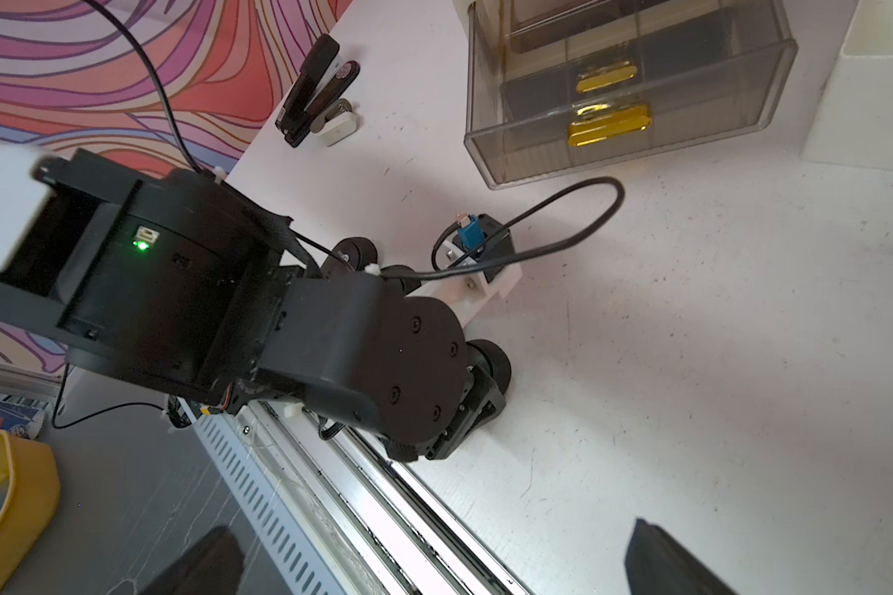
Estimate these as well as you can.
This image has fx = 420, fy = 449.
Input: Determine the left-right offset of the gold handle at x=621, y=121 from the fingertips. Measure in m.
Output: Approximately 0.117 meters to the right.
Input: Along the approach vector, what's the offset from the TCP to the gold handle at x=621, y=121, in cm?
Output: About 23.6 centimeters along the axis.
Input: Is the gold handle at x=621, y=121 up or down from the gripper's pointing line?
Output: The gripper should go up.
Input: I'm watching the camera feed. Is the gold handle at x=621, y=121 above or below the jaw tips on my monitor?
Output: In the camera image, the gold handle at x=621, y=121 is above the jaw tips.
